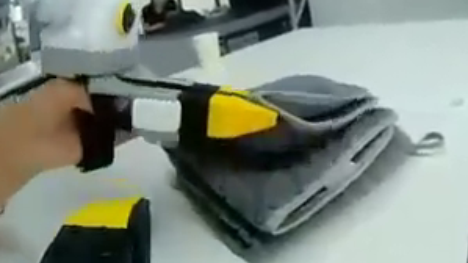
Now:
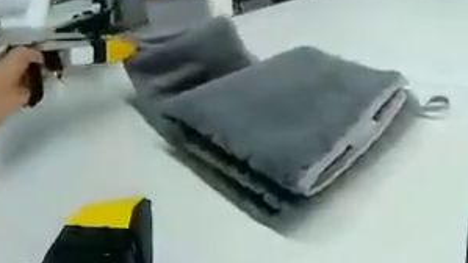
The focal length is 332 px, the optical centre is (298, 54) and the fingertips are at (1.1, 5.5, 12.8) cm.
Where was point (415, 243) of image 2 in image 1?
out of view
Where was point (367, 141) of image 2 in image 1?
[345, 181]
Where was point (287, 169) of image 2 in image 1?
[256, 208]
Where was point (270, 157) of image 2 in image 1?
[242, 194]
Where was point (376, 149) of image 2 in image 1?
[356, 187]
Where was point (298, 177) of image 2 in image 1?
[267, 216]
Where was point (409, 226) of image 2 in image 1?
[393, 256]
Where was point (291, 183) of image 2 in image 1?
[260, 222]
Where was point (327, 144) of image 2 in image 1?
[299, 186]
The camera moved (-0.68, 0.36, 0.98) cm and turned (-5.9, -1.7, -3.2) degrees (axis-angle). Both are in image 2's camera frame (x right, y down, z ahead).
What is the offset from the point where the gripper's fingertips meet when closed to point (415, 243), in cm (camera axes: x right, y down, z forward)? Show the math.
Match in image 1: out of view, so can't triangulate
Depth ~ 16.0 cm
Right of the camera ~ 6.7 cm
Down from the camera ~ 10.8 cm
Offset = (right, down, depth) - fingertips = (6.7, 10.8, 16.0) - (1.1, 5.5, 12.8) = (5.6, 5.3, 3.2) cm
Between the fingers? no
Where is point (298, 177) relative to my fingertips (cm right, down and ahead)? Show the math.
Match in image 1: (267, 216)
Lens distortion: too large to triangulate
Depth ~ 18.1 cm
Right of the camera ~ 0.0 cm
Down from the camera ~ 7.0 cm
Offset = (right, down, depth) - fingertips = (0.0, 7.0, 18.1) - (1.1, 5.5, 12.8) = (-1.1, 1.5, 5.3) cm
Between the fingers? no
